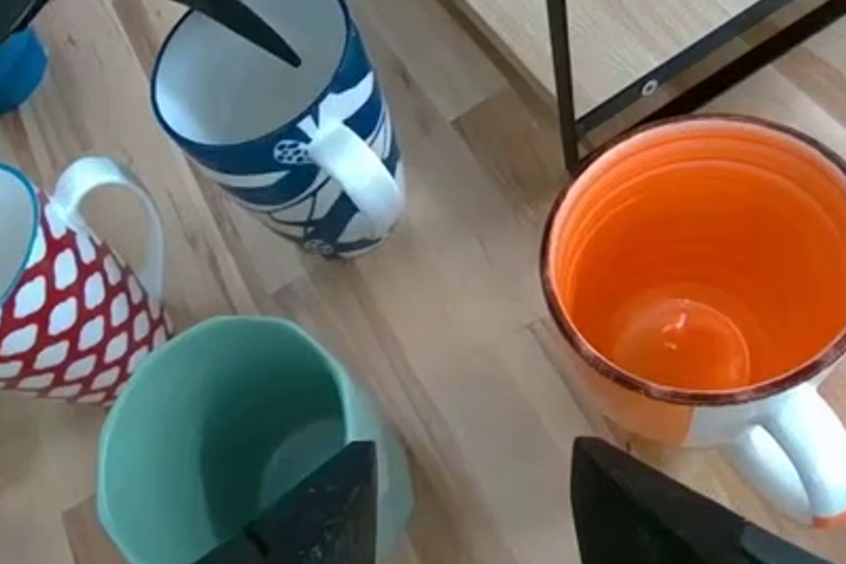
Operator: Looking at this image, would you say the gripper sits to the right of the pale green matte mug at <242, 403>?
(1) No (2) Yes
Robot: (2) Yes
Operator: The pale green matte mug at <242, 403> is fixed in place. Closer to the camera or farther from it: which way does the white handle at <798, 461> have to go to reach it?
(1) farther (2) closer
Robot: (1) farther
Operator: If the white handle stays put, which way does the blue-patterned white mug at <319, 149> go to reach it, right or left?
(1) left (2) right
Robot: (2) right
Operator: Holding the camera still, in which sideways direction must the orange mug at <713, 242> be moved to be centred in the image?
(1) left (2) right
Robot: (1) left
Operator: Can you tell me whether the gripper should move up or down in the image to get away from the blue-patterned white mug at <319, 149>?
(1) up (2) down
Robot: (2) down
